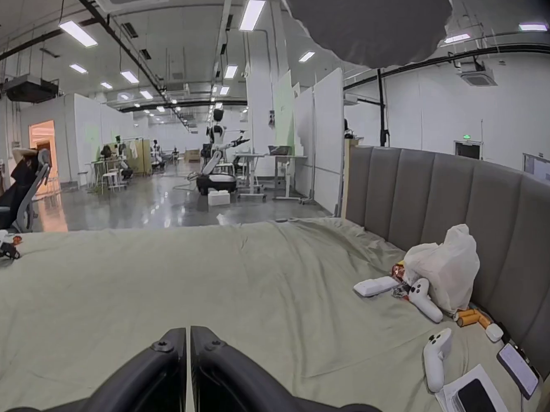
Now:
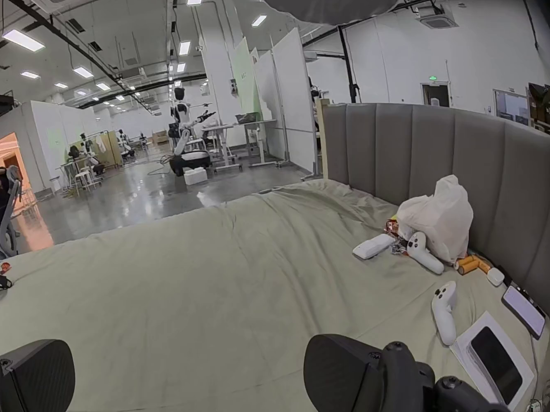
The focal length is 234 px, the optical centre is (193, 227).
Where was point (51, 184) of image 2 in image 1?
[78, 177]
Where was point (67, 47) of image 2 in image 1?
[119, 49]
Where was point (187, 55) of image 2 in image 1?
[232, 80]
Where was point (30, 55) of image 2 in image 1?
[82, 49]
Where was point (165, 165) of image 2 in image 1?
[191, 183]
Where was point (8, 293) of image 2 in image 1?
[14, 263]
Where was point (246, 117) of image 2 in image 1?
[279, 150]
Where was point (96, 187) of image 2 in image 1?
[121, 189]
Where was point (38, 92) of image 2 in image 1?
[83, 87]
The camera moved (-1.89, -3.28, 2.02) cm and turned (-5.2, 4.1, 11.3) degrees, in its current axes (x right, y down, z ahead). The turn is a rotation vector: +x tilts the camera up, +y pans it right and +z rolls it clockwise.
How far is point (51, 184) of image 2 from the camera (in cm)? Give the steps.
Same point in image 1: (78, 177)
Lens distortion: too large to triangulate
Depth ≈ 556.7 cm
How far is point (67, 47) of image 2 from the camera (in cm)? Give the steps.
Same point in image 1: (119, 49)
Lens distortion: too large to triangulate
Depth ≈ 459.2 cm
